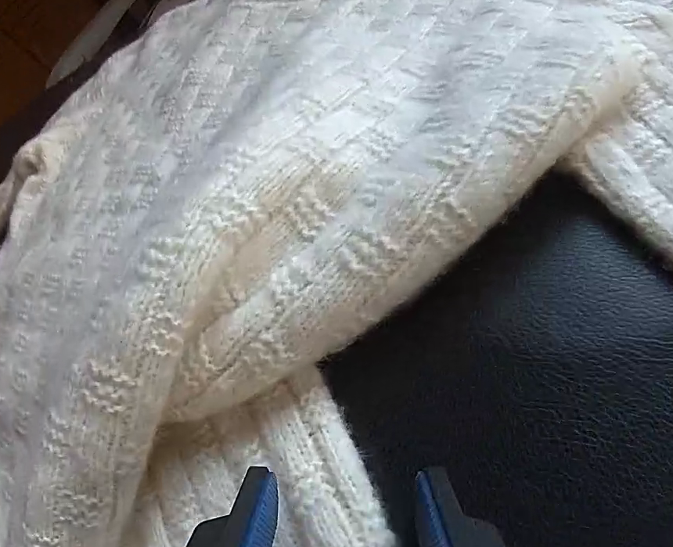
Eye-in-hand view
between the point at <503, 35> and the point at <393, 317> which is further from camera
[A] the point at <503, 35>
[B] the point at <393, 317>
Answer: A
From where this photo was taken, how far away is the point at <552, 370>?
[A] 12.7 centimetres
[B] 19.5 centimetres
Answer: A
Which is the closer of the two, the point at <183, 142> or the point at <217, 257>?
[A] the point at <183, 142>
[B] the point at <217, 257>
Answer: B
